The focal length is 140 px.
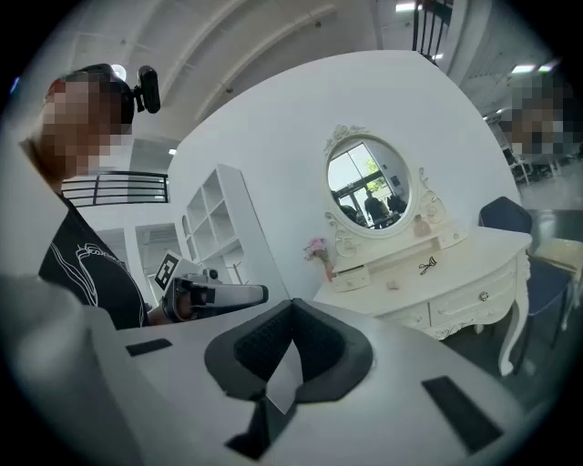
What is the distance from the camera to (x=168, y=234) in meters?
2.12

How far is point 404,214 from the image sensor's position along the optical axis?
630 mm

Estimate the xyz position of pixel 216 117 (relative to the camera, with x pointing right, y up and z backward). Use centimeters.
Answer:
(-99.0, 150.0, -135.7)

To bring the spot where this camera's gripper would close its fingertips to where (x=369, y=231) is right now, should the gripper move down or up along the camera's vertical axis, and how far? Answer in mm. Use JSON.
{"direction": "up", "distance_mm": 59}

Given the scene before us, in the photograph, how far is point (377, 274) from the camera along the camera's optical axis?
62.3 cm

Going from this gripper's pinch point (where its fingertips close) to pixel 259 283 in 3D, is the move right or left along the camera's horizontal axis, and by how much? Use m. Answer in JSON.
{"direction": "left", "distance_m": 0.218}

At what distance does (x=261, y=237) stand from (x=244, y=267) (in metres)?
0.33

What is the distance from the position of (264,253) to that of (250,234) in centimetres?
18.2

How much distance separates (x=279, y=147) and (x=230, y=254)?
102.8cm

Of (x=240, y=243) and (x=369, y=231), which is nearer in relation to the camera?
(x=369, y=231)

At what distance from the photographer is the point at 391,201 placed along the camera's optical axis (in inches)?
26.76

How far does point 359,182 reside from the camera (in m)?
0.75

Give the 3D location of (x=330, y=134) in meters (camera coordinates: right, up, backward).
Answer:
(0.247, 0.642, -0.773)

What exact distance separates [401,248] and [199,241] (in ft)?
5.34

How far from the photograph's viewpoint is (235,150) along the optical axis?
3.951 feet

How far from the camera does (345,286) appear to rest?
0.61 meters

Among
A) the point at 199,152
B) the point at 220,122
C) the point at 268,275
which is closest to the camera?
the point at 268,275

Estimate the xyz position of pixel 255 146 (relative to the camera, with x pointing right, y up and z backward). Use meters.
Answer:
(-0.324, 0.757, -1.084)

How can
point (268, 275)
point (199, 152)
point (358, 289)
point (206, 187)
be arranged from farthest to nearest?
point (199, 152) > point (206, 187) > point (268, 275) > point (358, 289)

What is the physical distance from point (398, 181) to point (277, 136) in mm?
925

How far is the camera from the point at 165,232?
6.783 feet

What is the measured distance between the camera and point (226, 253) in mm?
1258

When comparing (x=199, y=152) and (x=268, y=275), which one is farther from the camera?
(x=199, y=152)

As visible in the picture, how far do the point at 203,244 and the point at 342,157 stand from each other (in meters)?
1.45

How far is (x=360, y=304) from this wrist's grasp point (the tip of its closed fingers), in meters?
0.49

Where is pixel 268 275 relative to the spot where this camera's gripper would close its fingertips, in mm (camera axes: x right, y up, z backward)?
(-172, -265, -888)
